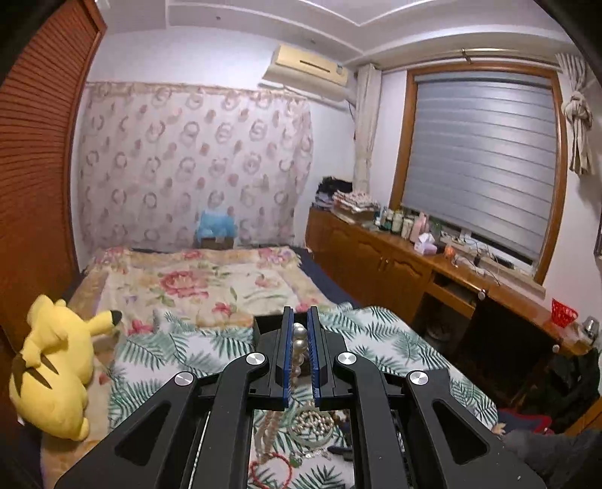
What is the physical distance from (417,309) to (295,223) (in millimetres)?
1575

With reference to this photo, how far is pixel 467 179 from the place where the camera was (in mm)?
1382

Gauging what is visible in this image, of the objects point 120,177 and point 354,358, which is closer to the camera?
point 354,358

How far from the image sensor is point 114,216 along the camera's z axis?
1572mm

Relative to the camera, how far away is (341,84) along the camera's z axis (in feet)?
6.26

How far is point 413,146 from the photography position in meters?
1.80

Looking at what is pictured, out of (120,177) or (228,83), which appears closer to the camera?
(120,177)

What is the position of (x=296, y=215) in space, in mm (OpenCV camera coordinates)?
(-50, -439, 2471)

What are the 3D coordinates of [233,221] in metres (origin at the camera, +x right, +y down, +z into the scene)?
(-0.651, -0.334, 2.169)

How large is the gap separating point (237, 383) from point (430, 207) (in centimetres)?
205.8

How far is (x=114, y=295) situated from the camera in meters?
0.80

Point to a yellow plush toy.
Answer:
[52,372]

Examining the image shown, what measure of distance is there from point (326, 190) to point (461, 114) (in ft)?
5.11

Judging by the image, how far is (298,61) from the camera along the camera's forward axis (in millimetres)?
1620

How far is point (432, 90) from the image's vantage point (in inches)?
57.60

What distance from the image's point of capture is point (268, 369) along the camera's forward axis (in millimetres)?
77

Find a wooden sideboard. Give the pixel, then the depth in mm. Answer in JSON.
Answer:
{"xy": [414, 271], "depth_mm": 1391}

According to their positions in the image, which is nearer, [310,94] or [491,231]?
[491,231]

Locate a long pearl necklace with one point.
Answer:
(299, 340)

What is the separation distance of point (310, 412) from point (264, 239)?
6.972ft
